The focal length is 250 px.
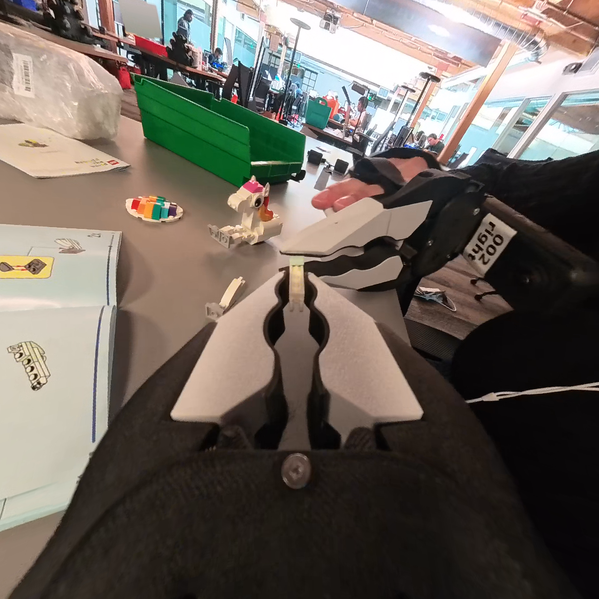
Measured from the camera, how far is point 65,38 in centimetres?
218.4

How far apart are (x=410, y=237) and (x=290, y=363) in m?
0.139

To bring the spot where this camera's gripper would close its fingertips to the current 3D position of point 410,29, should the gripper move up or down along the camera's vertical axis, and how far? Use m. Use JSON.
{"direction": "up", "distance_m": 4.532}

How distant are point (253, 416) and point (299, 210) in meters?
0.471

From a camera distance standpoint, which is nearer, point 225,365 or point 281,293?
point 225,365

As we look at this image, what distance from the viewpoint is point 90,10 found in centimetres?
459.1

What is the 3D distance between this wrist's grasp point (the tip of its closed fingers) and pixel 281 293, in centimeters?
3.9

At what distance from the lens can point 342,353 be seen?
0.270 feet

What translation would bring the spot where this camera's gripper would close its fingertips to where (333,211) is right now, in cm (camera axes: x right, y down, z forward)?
(2.3, -4.6, 2.2)

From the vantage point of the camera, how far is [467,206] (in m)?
0.177

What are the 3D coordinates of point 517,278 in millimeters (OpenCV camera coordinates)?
(144, -14, 166)

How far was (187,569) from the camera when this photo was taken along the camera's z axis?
0.039 m

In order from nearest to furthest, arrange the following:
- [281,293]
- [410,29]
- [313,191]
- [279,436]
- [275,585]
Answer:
[275,585]
[281,293]
[279,436]
[313,191]
[410,29]

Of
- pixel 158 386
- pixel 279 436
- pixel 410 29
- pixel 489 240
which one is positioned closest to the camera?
pixel 158 386

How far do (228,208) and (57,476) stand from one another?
1.196 feet

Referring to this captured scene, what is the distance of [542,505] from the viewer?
158 millimetres

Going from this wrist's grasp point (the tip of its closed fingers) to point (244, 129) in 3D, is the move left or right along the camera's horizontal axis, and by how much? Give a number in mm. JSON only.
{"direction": "left", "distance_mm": 90}

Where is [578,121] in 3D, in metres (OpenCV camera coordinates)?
(4.583, -2.918, 4.127)

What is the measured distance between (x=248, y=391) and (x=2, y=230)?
0.286 metres

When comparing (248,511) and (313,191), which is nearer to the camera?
(248,511)

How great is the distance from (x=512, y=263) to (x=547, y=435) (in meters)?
0.120

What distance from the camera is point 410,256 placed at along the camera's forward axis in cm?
19.5

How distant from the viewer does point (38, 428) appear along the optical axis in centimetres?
12.2

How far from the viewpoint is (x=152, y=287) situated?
8.93 inches

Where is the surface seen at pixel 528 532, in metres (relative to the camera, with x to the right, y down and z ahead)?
(0.042, 0.042, 0.046)

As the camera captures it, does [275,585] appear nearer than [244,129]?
Yes

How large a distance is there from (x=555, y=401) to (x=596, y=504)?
5.9cm
